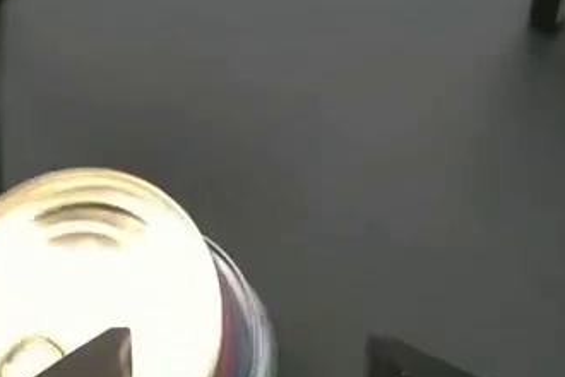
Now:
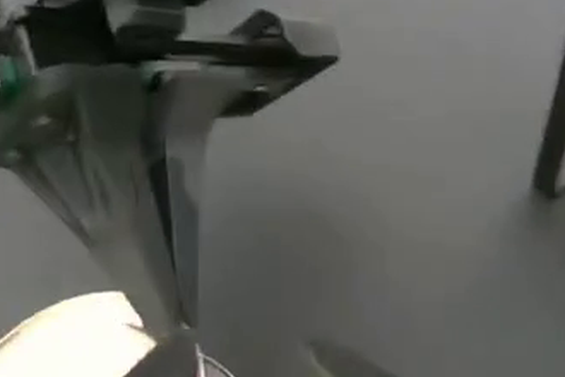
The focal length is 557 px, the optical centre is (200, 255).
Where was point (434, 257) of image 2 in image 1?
[426, 122]
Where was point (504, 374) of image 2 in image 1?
[521, 239]
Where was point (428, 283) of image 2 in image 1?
[424, 152]
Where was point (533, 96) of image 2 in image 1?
out of view
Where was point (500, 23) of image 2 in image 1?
out of view
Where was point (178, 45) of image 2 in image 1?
moved
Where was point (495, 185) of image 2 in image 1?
[487, 29]
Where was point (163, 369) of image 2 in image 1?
on the gripper
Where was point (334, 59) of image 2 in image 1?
out of view
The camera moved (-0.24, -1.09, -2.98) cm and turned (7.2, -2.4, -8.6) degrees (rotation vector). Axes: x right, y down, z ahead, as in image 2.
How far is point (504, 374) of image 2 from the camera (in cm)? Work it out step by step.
Match in image 1: (521, 239)
Lens distortion: small
Corrected for the turn = (521, 239) rotated by (-7.2, 2.4, 8.6) degrees = (550, 361)
Parallax in x = 550 − 504 = 46 px
Pixels from centre = 550 − 200 = 350 px
Depth = (focal length × move right − pixels from centre × move ahead) ÷ parallax = (557 × (-0.24) − 350 × (-2.98)) ÷ 46 = (-133.68 − (-1043)) ÷ 46 = 909.32 ÷ 46 = 19.8 cm
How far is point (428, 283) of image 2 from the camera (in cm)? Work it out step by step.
Match in image 1: (424, 152)
Lens distortion: small
Corrected for the turn = (424, 152) rotated by (-7.2, 2.4, 8.6) degrees = (457, 258)
Parallax in x = 457 − 428 = 29 px
Pixels from centre = 457 − 200 = 257 px
Depth = (focal length × move right − pixels from centre × move ahead) ÷ parallax = (557 × (-0.24) − 257 × (-2.98)) ÷ 29 = (-133.68 − (-765.86)) ÷ 29 = 632.18 ÷ 29 = 21.8 cm
